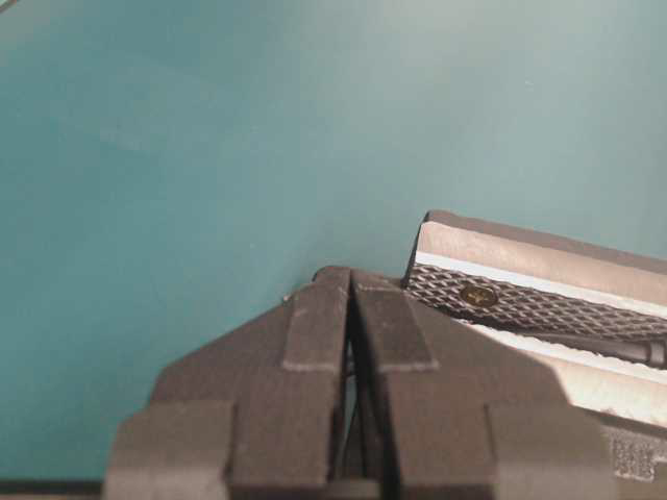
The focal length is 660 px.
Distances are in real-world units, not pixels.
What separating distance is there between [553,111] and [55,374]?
0.824 feet

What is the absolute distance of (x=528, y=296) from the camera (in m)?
0.189

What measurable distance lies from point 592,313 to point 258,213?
0.132 metres

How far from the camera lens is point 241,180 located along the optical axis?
10.84 inches

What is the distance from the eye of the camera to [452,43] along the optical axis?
350 mm

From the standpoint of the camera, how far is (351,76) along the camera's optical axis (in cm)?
32.5

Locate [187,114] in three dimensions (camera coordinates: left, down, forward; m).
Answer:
(0.061, -0.059, 0.297)

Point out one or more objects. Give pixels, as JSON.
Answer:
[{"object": "thin dark cable", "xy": [625, 349]}]

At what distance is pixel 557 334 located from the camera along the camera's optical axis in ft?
0.620

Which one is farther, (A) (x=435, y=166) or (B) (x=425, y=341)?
(A) (x=435, y=166)

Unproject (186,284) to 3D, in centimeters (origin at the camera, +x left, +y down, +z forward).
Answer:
(5.0, 1.4, 24.1)

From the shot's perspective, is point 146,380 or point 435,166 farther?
point 435,166

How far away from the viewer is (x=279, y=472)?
7.4cm

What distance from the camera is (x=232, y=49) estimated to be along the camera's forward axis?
0.329 m

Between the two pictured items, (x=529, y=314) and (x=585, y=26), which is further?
(x=585, y=26)

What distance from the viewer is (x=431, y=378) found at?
0.089m

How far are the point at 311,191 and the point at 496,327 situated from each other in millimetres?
105
